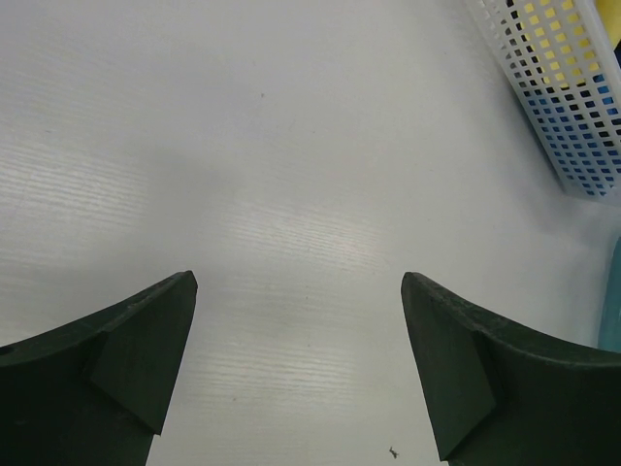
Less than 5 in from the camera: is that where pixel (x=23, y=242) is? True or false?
false

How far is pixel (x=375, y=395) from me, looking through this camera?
11.7 in

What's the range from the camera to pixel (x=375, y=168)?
11.8 in

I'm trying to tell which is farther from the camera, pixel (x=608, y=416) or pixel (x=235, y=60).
pixel (x=235, y=60)

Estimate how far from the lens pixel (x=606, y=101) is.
11.8 in

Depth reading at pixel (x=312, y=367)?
10.7 in

